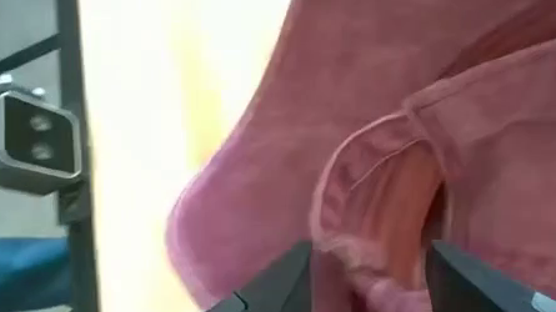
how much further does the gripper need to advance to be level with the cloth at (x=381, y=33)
About 8.0 cm.
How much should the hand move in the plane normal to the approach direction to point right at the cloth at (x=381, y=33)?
Right by 0.6 cm, up by 6.0 cm.
